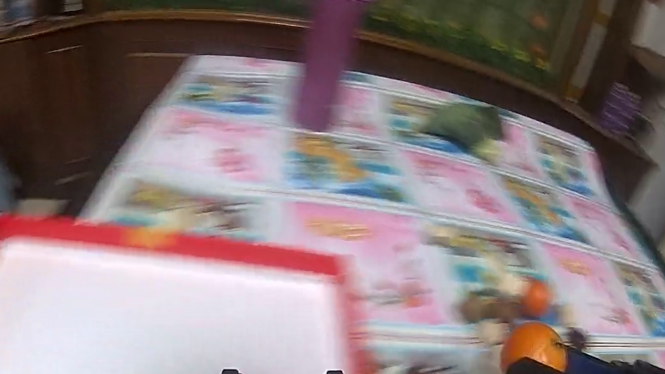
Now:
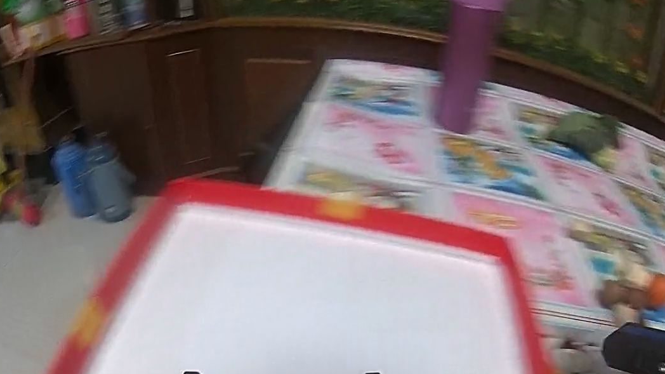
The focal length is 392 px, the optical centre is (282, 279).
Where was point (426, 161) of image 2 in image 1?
[270, 167]
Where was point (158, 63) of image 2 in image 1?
[41, 61]
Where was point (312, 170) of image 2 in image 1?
[140, 188]
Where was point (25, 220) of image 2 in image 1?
out of view
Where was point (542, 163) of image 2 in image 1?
[410, 159]
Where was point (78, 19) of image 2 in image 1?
out of view
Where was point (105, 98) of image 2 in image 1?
out of view
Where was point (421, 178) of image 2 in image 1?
[260, 187]
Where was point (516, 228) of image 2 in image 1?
[364, 238]
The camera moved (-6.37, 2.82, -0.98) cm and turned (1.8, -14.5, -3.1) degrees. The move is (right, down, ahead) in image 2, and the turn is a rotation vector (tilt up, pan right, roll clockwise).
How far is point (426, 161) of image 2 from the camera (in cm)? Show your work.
Match in image 1: (270, 167)
Lens distortion: too large to triangulate
Depth by eye: about 39.4 cm
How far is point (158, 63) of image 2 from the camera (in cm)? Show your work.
Match in image 1: (41, 61)
Lens distortion: too large to triangulate
Depth by eye: about 122.4 cm
